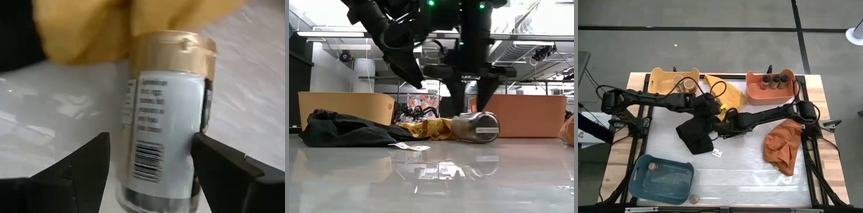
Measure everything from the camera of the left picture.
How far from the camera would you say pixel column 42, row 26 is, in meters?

Pixel column 42, row 26 has a depth from the camera of 0.116 meters.

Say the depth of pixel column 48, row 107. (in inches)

Pixel column 48, row 107 lies at roughly 6.3 inches from the camera.

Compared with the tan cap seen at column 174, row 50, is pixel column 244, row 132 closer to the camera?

No

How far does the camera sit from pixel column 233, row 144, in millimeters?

The camera is separated from pixel column 233, row 144 by 186 millimeters.

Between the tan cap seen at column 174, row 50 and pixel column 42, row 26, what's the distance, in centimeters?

The distance separating the tan cap seen at column 174, row 50 and pixel column 42, row 26 is roughly 8.2 centimeters.

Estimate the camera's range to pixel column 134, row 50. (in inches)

In this image, the depth of pixel column 134, row 50 is roughly 4.9 inches.

